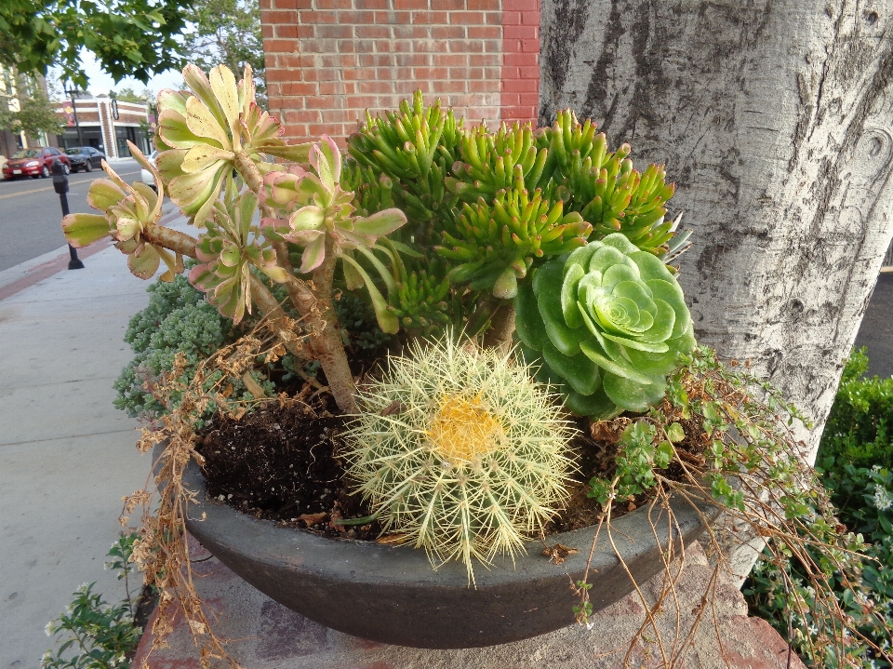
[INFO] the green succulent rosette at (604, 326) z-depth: 83.3 cm
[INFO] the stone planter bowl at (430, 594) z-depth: 72.1 cm
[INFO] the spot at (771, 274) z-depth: 106.7 cm
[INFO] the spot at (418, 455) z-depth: 77.3 cm
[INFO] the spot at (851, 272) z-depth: 109.2 cm
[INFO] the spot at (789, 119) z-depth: 100.0 cm
